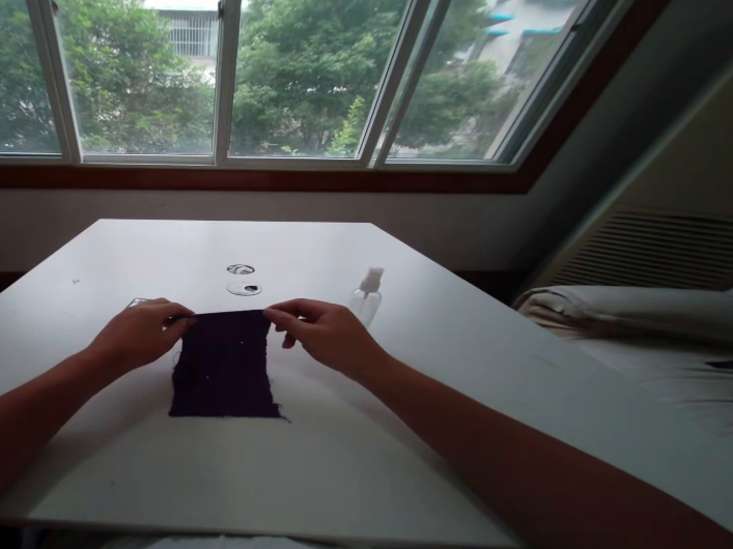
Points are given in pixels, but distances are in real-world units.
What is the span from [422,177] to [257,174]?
34.31 inches

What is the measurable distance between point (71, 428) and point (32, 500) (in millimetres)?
78

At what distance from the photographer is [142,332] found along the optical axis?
0.272 metres

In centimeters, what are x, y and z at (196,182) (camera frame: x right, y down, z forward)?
(-81.4, -66.4, 155.8)

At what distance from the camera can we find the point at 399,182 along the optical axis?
80.49 inches

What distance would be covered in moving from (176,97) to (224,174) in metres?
7.219

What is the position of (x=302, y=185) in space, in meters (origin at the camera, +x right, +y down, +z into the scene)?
(-0.314, -0.635, 1.813)

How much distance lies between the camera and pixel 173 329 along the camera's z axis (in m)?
0.319

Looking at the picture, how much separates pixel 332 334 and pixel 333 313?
29 mm

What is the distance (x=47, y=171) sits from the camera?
111.9 centimetres

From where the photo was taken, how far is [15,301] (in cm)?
36.7

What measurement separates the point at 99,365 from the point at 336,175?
1710 millimetres

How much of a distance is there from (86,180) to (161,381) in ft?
5.600

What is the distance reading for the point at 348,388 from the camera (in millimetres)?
412

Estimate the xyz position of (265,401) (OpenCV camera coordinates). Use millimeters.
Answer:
(-100, 189, 351)

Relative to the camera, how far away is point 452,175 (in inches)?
83.32

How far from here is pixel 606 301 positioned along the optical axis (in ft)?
5.153

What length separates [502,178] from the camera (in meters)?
2.300
